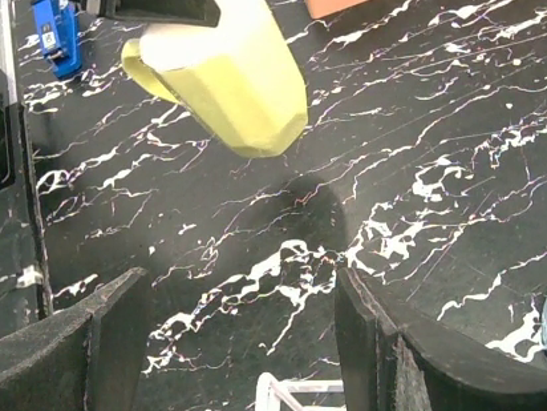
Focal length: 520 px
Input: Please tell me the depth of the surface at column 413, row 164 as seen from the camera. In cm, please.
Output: Looks like 41.6 centimetres.
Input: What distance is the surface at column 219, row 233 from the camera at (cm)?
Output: About 43.0 centimetres from the camera.
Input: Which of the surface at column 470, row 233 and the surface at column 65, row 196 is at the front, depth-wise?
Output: Should be the surface at column 470, row 233.
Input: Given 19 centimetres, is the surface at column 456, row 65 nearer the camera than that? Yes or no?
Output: No.
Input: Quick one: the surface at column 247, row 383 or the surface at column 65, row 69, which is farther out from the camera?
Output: The surface at column 65, row 69 is the more distant one.
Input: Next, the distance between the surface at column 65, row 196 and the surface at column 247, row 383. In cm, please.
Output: Roughly 26.8 centimetres in a straight line.
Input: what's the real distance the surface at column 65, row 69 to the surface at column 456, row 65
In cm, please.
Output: It's about 42.4 centimetres.
